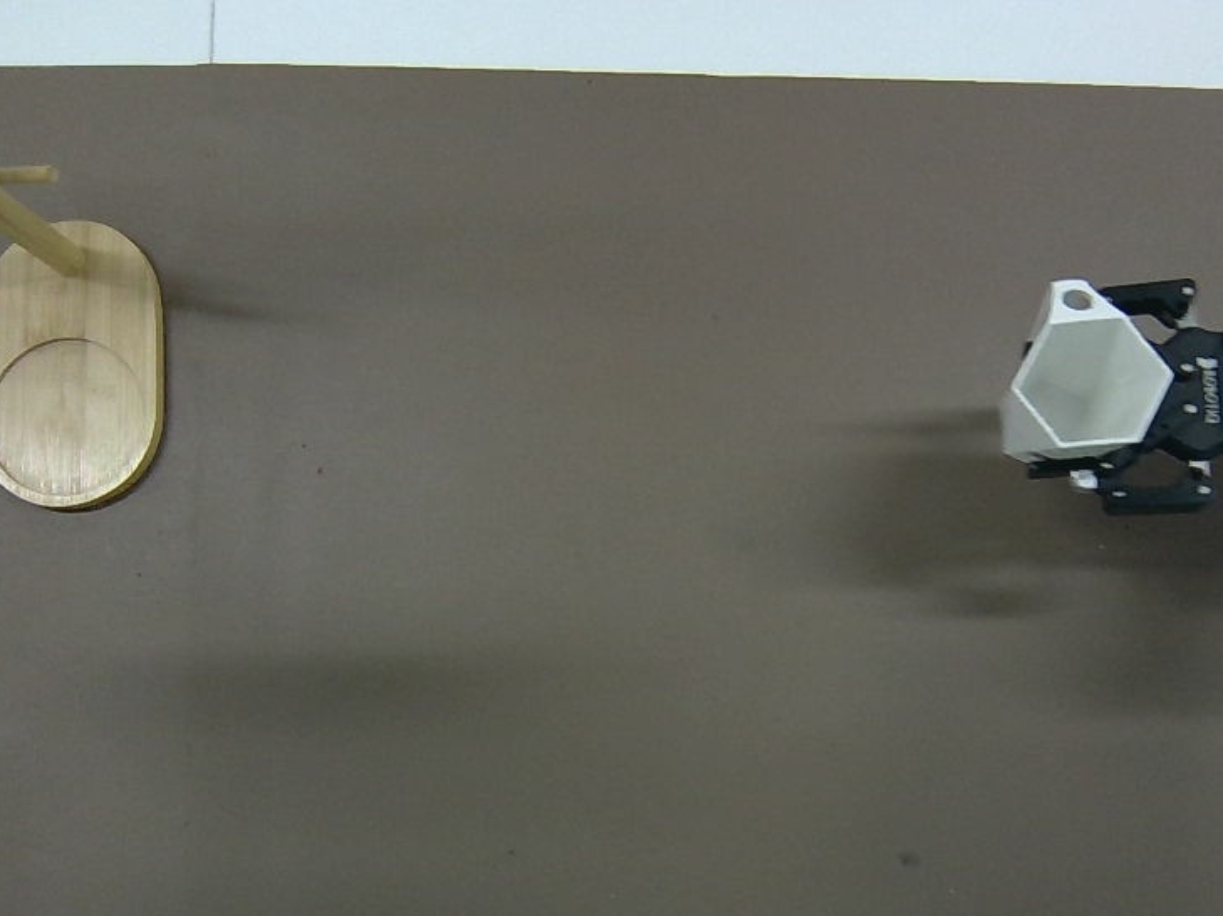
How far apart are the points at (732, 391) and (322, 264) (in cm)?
33.0
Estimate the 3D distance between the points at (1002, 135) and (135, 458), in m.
0.701
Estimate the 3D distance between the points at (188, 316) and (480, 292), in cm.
22.2
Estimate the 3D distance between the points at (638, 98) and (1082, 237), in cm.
35.9
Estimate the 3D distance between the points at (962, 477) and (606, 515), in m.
0.269
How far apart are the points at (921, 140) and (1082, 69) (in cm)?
13.9
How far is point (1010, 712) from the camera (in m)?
0.847
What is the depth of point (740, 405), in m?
0.867
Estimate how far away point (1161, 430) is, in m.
0.692
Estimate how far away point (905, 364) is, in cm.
87.2
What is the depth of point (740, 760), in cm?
84.2
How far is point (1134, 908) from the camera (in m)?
0.837
